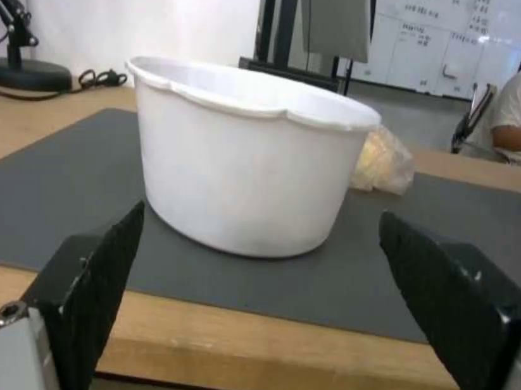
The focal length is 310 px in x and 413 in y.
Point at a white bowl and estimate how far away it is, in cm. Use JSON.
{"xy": [251, 152], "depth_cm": 20.7}
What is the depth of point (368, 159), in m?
0.406
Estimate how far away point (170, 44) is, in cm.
73.9
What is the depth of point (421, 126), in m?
3.039
